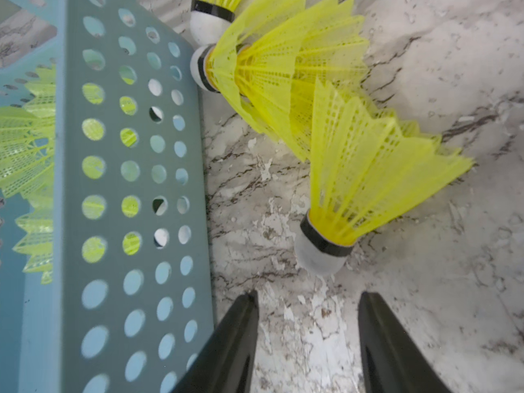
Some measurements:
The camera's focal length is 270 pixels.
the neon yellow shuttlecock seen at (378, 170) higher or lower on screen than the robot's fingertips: higher
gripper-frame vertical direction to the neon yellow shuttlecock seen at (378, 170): up
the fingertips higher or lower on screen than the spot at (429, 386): higher
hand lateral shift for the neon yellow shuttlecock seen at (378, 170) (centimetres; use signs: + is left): -2.5
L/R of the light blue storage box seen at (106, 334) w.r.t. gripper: left
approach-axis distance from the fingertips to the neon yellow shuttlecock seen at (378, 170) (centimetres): 1.8
